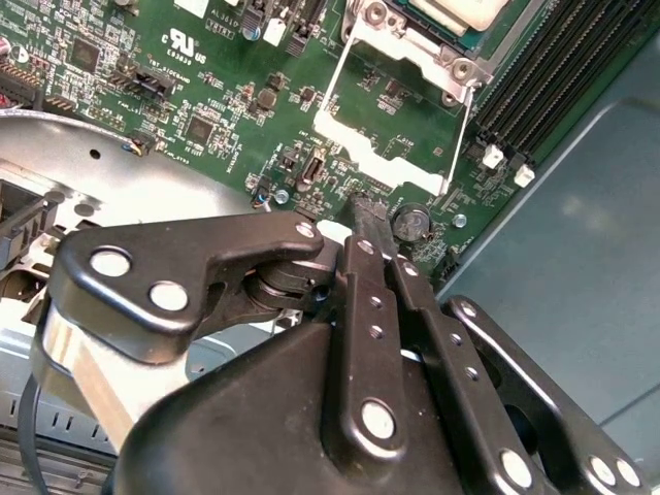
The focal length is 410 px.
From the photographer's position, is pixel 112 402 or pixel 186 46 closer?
pixel 112 402

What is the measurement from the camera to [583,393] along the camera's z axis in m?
0.14

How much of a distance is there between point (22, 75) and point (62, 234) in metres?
0.08

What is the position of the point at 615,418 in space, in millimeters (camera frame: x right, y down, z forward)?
(93, 56, 131)

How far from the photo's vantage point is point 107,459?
0.21m

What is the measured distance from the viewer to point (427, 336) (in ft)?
0.31

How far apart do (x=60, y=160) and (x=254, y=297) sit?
0.607 feet

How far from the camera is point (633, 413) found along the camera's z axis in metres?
0.13

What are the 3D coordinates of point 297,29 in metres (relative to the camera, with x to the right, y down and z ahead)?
(-0.013, -0.089, 0.167)

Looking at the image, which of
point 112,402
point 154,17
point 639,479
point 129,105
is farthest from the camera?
point 129,105

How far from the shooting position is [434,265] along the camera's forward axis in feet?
0.82

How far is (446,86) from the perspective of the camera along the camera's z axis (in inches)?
7.09

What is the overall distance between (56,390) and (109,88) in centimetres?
16.1

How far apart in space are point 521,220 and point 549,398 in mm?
137

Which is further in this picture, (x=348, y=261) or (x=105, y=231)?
(x=348, y=261)

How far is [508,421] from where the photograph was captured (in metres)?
0.08

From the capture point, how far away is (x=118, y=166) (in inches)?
8.98
